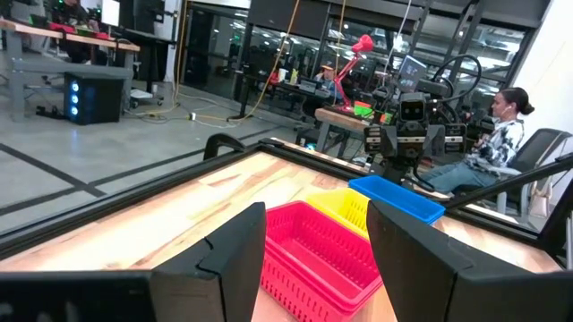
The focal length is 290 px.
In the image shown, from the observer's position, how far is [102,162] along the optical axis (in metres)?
2.23

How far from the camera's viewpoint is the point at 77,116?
9.027 ft

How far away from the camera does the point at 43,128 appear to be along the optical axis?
8.262 ft

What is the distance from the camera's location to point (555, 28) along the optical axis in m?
3.56

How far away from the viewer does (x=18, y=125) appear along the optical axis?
244.0 centimetres

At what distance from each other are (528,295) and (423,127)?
22.28 inches

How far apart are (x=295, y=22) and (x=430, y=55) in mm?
2082

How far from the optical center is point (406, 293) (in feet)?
0.26

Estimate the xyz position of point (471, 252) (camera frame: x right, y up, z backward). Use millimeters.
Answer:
(41, -20, -65)

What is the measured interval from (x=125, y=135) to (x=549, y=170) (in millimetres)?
3140

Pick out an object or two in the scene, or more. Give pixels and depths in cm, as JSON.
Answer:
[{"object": "table", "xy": [206, 210], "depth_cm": 45.9}]

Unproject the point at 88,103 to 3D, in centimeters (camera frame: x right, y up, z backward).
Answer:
(-193.6, 58.4, -276.5)

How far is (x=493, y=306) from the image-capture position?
0.05 m

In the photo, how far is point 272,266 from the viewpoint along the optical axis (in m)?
0.31

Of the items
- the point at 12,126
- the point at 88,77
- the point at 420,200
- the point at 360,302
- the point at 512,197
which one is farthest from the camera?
the point at 88,77

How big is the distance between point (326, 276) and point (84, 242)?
0.945ft

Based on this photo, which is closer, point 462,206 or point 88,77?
point 462,206
